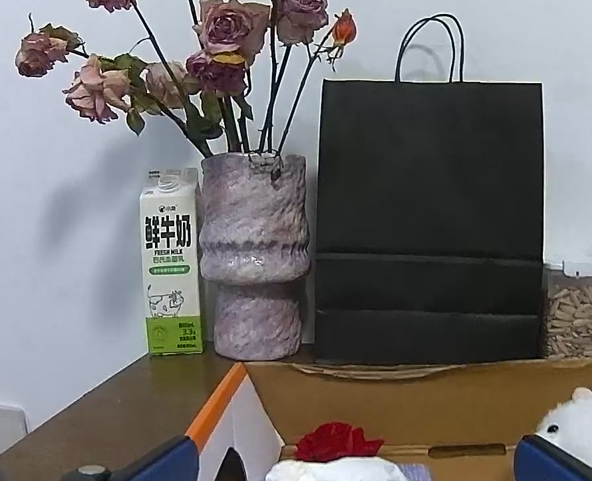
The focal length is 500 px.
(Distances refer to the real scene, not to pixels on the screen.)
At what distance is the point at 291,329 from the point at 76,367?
1.370 feet

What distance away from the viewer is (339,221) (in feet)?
1.82

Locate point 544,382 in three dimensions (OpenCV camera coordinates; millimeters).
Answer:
(179, 99, 316)

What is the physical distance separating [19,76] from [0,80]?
0.05 m

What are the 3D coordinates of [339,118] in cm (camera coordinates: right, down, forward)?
(4.7, -14.0, 55.3)

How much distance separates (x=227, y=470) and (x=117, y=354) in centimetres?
57.1

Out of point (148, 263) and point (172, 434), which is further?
point (148, 263)

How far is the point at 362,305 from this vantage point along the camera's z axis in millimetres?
550

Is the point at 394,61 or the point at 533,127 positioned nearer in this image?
the point at 533,127

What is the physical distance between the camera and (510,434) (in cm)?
32.1

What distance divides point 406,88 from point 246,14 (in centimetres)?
19.8

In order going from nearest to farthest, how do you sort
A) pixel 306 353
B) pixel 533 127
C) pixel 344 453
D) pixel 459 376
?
pixel 344 453 < pixel 459 376 < pixel 533 127 < pixel 306 353

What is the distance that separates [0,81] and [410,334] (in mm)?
825

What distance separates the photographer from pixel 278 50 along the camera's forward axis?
21.66 inches

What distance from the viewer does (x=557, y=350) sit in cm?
51.4

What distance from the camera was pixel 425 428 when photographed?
328 mm

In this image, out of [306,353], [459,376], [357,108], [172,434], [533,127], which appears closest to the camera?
[459,376]

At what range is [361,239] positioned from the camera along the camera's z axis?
55.0 centimetres

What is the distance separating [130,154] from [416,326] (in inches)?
19.12

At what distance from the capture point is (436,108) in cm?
53.0

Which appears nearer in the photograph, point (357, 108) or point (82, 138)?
point (357, 108)

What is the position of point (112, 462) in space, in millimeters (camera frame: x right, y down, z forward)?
(-144, 161, 331)

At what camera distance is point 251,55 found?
48.9 cm
